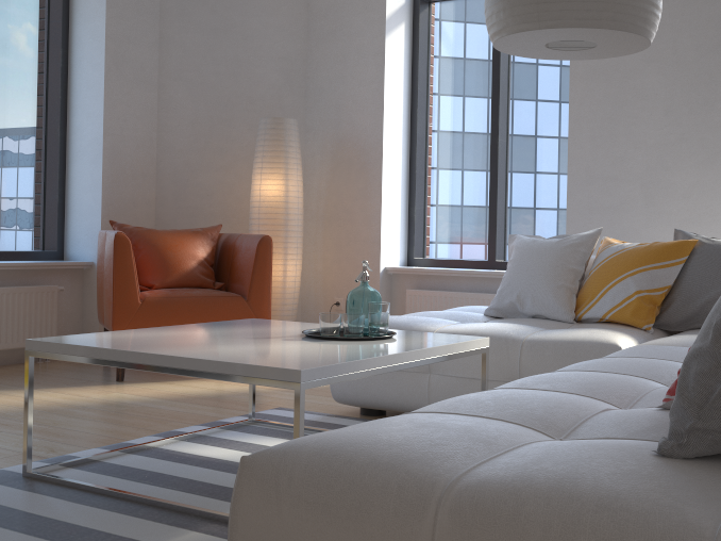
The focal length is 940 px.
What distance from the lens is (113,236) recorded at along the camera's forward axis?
507 centimetres

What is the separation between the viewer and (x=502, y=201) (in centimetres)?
619

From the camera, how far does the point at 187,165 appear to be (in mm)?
6432

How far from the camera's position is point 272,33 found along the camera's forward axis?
21.3 ft

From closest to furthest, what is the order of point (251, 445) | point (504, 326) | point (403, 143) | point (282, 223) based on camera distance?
point (251, 445)
point (504, 326)
point (282, 223)
point (403, 143)

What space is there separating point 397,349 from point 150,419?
159 cm

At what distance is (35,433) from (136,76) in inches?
122

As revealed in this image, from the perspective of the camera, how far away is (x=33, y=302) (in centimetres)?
571

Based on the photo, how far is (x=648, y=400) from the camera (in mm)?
2234

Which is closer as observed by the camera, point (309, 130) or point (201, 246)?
point (201, 246)

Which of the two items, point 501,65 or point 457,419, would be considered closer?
point 457,419

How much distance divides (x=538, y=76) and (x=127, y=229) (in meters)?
2.76

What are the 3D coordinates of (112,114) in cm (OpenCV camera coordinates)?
(-157, -99, 607)

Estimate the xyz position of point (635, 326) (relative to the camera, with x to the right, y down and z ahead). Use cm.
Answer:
(116, 24, 393)

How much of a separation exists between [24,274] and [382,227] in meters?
2.21

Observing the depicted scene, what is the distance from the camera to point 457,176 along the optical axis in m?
6.43

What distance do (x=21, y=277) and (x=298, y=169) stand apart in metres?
1.78

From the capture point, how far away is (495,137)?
6.13 meters

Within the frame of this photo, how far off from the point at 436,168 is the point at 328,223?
842mm

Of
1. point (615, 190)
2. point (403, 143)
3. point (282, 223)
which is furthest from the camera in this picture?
point (403, 143)

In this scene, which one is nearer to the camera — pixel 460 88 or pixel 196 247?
pixel 196 247

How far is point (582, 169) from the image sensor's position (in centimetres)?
544

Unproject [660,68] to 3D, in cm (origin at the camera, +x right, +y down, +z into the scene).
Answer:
(169, -113, 517)
